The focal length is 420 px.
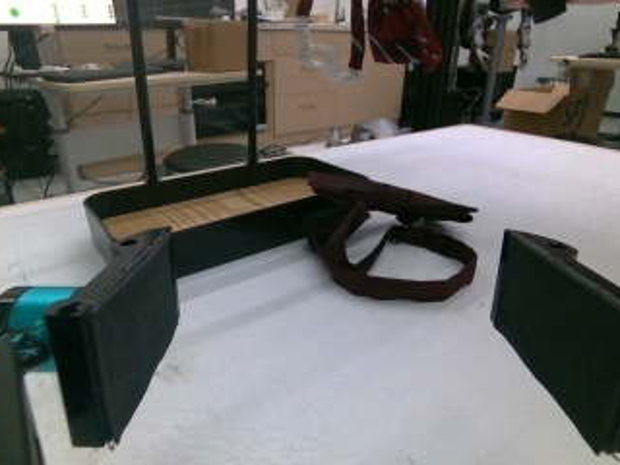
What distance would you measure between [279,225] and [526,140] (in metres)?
0.48

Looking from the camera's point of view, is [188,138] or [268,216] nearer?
[268,216]

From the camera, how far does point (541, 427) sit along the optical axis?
0.535 ft

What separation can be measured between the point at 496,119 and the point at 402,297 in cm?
390.0

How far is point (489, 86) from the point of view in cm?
340.4

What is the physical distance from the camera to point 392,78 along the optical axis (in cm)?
355.4

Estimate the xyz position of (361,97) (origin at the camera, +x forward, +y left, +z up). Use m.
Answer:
(3.409, -0.410, 1.087)

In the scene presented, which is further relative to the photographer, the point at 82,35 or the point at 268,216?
the point at 82,35

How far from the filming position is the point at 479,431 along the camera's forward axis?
0.528ft

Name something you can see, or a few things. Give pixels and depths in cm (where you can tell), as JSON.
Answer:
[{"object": "maroon tie", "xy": [388, 204]}, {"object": "tray", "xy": [204, 245], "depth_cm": 25.3}]

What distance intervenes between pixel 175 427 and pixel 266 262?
131mm

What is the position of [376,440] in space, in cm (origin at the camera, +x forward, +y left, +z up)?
(15.6, -2.5, -7.7)

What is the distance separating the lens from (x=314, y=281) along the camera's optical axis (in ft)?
0.83

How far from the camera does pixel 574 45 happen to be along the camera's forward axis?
3.54m

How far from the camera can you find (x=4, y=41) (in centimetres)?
235.4

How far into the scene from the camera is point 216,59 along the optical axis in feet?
5.14

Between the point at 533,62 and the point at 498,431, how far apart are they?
169.30 inches

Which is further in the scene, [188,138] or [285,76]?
[285,76]
